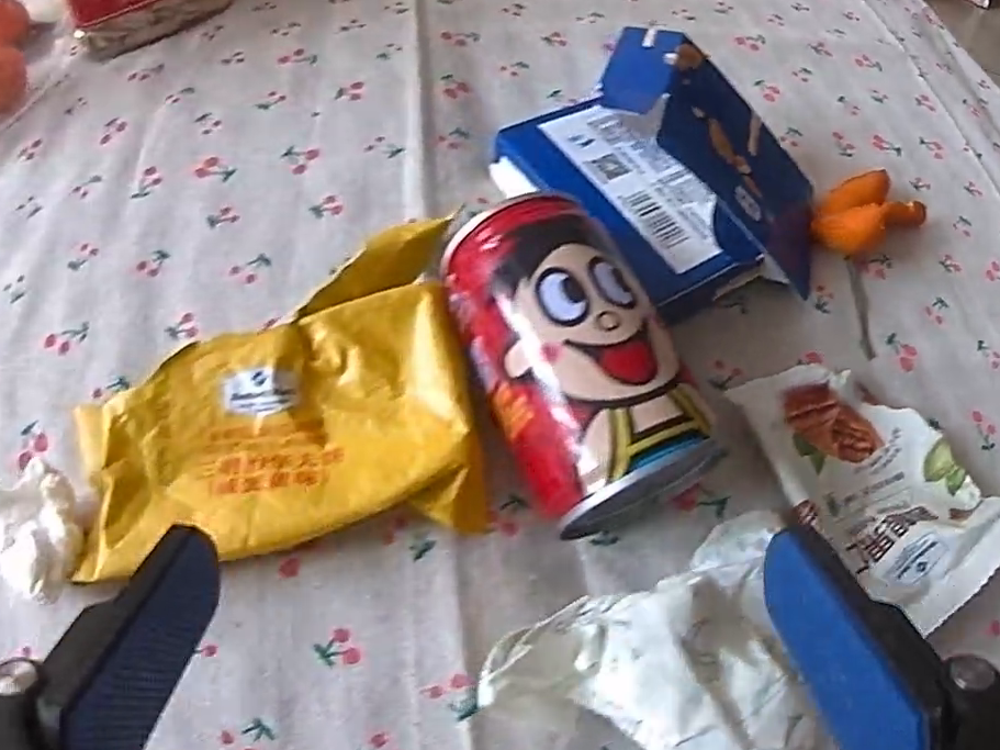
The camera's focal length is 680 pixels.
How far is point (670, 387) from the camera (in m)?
0.159
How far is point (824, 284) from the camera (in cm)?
23.9
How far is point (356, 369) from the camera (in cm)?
18.9
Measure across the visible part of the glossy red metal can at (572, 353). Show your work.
Actual span: about 4.9 cm
Edge pixels: (486, 398), (654, 311)
Span in the image = sqrt((654 - 486)^2 + (398 - 311)^2) = 189 px
